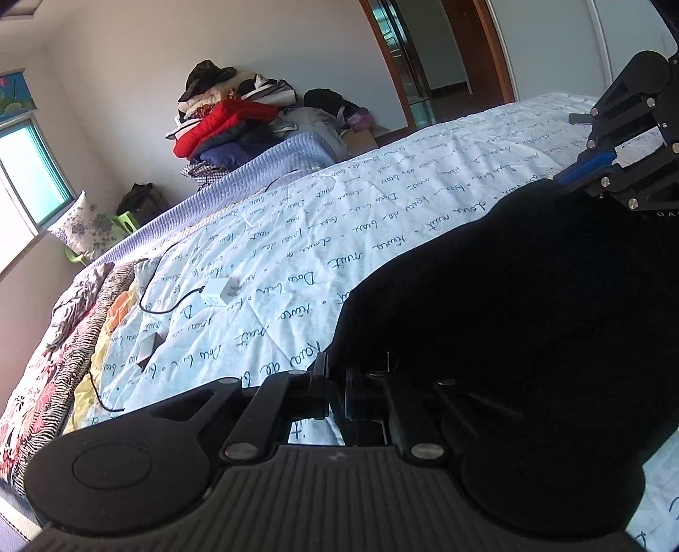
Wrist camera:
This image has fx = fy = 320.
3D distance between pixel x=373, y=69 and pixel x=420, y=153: 2.096 m
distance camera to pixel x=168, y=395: 0.323 m
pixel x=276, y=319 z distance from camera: 0.357 m
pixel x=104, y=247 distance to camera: 1.746 m
